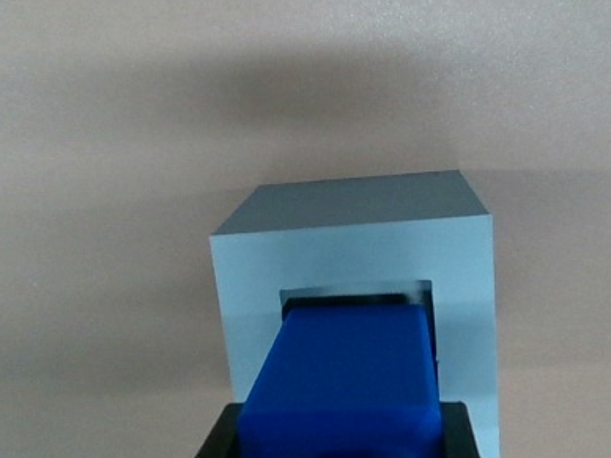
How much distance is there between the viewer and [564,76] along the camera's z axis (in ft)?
0.813

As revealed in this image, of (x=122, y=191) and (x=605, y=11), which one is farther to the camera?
(x=122, y=191)

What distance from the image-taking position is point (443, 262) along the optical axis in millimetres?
192

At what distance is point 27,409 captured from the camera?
1.042 ft

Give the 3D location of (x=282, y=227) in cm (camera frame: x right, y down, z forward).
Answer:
(-0.7, -0.1, 20.0)

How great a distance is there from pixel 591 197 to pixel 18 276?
0.871 feet

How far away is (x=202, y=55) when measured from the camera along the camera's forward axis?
26.5 centimetres

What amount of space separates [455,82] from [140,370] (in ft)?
0.657

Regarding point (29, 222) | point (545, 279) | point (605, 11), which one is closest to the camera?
point (605, 11)

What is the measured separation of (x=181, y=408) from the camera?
0.308 m

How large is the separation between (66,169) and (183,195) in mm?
52

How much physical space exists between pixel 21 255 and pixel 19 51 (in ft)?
0.301

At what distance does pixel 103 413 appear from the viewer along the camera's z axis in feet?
1.029

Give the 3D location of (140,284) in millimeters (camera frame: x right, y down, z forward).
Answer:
(-75, 25, 294)

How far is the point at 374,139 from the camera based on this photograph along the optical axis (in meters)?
0.265

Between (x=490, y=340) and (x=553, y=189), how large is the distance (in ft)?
0.320

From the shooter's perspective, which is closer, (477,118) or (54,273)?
(477,118)

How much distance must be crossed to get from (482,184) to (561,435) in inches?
5.27

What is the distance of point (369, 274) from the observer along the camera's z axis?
0.645ft

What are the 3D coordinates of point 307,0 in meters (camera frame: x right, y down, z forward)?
(0.001, -0.096, 0.254)

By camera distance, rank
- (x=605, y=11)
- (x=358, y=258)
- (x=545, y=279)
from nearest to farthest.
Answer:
(x=358, y=258) → (x=605, y=11) → (x=545, y=279)

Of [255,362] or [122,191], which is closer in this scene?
[255,362]

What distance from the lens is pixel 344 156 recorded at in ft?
0.880
